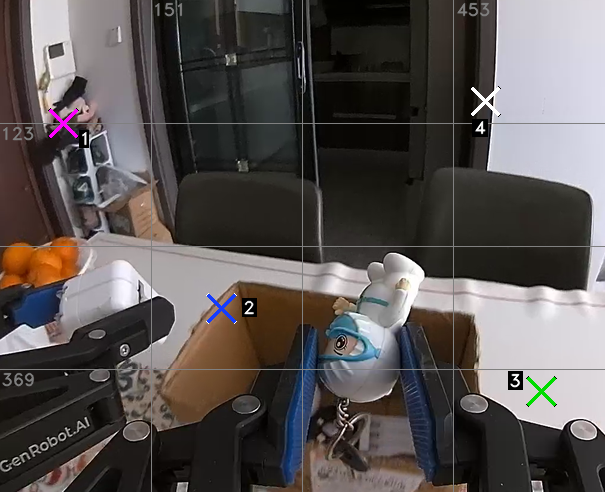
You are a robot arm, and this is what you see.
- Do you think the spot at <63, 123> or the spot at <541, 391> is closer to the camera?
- That's the spot at <541, 391>.
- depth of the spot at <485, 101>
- It's roughly 43.1 inches from the lens.
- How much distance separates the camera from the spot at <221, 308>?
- Depth: 13.5 inches.
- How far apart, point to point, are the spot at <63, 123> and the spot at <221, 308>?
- Estimated: 73.5 inches.
